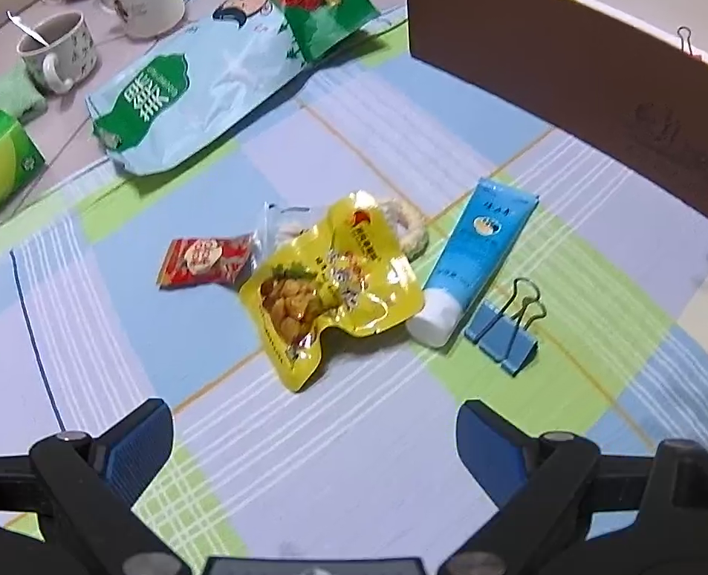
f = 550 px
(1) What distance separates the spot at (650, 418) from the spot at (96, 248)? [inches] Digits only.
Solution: 16.0
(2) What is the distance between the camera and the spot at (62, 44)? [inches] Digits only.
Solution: 19.2
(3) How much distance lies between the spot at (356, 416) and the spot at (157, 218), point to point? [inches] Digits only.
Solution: 8.7
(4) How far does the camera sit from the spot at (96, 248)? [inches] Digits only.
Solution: 15.7
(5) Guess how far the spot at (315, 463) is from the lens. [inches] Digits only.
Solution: 11.8
